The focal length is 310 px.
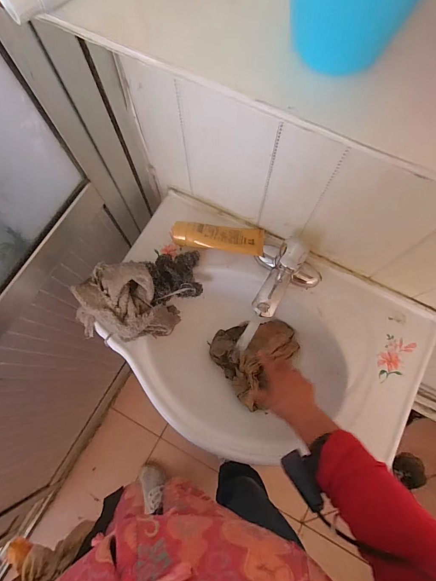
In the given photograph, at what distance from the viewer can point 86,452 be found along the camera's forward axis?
123.0 cm

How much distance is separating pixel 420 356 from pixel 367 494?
1.023ft

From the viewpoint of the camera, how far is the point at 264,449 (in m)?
0.523

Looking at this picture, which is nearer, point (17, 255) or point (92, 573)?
point (92, 573)

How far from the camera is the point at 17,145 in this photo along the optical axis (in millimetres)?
388

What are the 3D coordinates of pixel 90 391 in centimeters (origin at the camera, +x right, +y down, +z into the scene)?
(-43.5, 34.4, 107.0)

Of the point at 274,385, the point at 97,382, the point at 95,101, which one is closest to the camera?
the point at 95,101

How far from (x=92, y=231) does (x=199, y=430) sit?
423 millimetres

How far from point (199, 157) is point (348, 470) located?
0.520 meters

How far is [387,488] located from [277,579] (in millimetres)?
204

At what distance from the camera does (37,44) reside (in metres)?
0.340

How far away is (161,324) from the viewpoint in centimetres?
59.3

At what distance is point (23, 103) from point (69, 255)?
10.75 inches

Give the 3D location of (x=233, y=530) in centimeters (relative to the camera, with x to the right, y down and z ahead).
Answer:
(1.3, 20.7, 27.0)

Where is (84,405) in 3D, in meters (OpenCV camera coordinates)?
(-0.460, 0.395, 1.077)

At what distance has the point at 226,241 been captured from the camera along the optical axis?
611mm

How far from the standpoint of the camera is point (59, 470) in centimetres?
112.5

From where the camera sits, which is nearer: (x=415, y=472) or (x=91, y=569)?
(x=91, y=569)

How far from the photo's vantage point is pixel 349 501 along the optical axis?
0.372 metres

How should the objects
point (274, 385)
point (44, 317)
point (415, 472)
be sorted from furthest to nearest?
1. point (415, 472)
2. point (44, 317)
3. point (274, 385)

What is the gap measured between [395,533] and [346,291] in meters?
0.383

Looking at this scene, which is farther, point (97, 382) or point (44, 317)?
point (97, 382)

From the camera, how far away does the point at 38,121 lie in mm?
396
